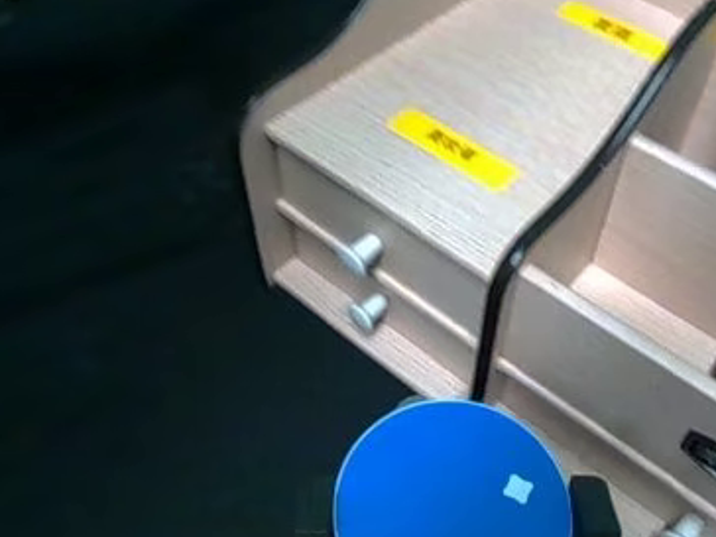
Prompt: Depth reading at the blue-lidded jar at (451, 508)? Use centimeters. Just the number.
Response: 15.1

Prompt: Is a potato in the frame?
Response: no

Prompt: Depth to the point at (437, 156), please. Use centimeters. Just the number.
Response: 26.7

